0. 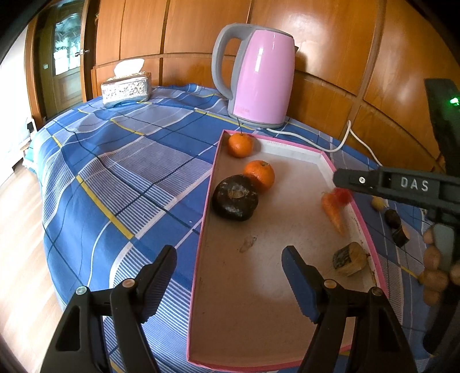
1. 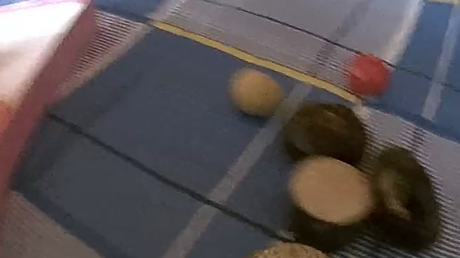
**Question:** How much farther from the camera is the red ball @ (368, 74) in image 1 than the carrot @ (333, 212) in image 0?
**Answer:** 1.6 inches.

